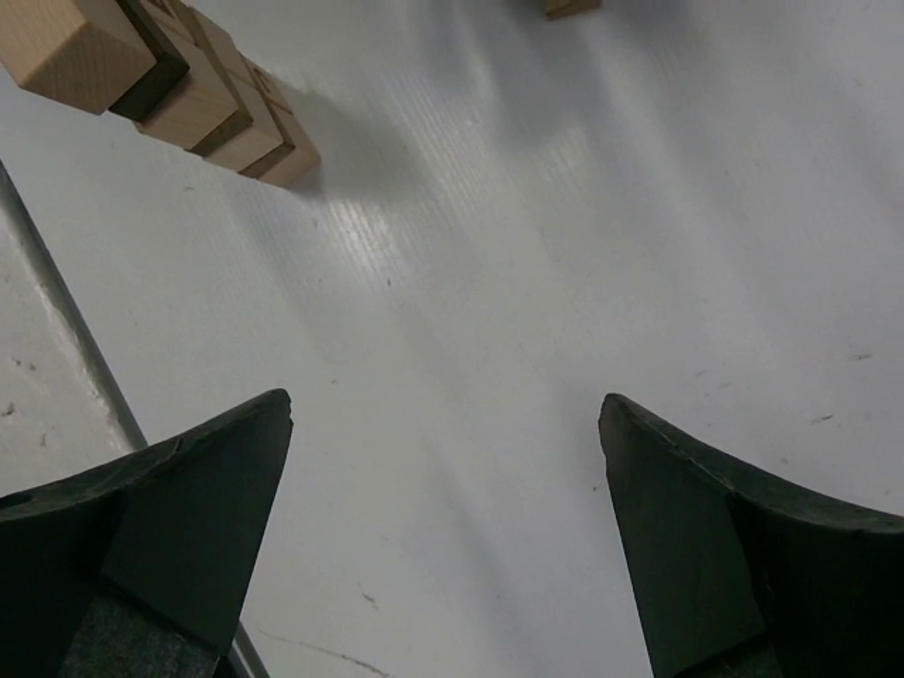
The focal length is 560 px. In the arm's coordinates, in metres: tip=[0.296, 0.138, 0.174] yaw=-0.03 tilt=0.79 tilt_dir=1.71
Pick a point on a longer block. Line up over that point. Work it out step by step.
Longer block: pixel (74, 52)
Where the gripper would land: (506, 340)
Error right in the image ≈ -0.113 m
Error up in the image ≈ 0.101 m
Image right, in the arm's axes = (cos(yaw), sin(yaw)) = (cos(-0.03), sin(-0.03)) = (1.000, -0.030)
Image up, in the arm's axes = (-sin(yaw), cos(yaw)) = (0.030, 1.000)
Move = error right · image right + error up · image up = -0.113 · (1.000, -0.030) + 0.101 · (0.030, 1.000) = (-0.110, 0.104) m
Target = tip + move = (0.296, 0.138) + (-0.110, 0.104) = (0.186, 0.242) m
Length of the move = √((-0.110)² + 0.104²) = 0.151 m
Already lined up (within 0.02 m)? 0.151 ≥ 0.02, so no
